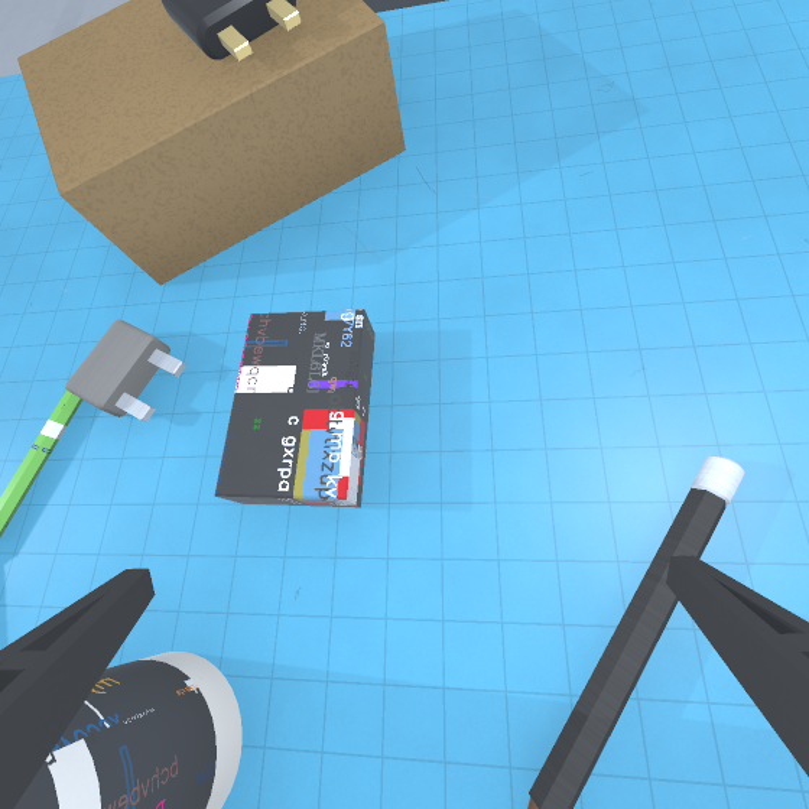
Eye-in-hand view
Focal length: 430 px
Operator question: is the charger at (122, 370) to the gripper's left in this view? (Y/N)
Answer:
Y
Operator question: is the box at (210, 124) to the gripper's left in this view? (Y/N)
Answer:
Y
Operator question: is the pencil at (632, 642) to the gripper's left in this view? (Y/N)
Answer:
N
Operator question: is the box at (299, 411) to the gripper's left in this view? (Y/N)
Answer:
Y
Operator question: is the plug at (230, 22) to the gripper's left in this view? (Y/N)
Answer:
Y
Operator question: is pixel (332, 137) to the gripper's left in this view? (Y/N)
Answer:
Y
